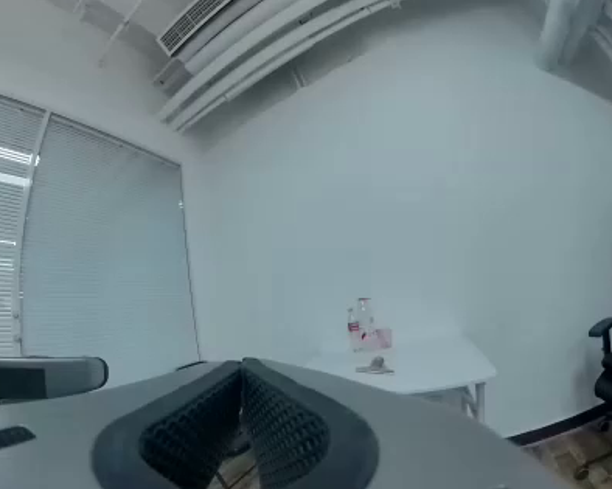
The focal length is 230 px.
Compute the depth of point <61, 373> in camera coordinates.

~0.09 meters

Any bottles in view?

yes

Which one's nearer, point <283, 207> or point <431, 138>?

point <431, 138>

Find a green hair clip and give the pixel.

green hair clip not found

